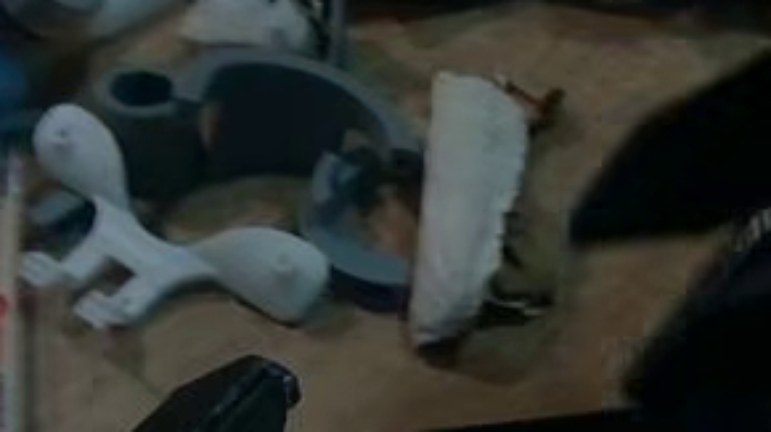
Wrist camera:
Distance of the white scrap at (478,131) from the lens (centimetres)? 30 centimetres
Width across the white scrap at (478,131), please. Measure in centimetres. 2 centimetres
